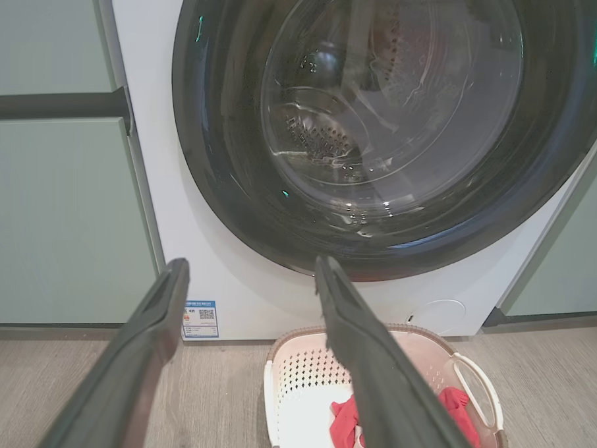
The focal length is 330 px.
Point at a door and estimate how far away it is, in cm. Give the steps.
Location: (400, 131)
Endpoints: (180, 140), (590, 140)
Apparent size = 590 - 180 = 410 px
True size ≈ 47.2 cm
Depth = focal length × true size / apparent size = 330 × 47.2 / 410 = 38.0 cm
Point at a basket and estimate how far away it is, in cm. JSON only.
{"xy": [303, 375], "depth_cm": 57.0}
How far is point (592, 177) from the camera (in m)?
0.449
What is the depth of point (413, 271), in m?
0.476
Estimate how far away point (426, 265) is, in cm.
46.7
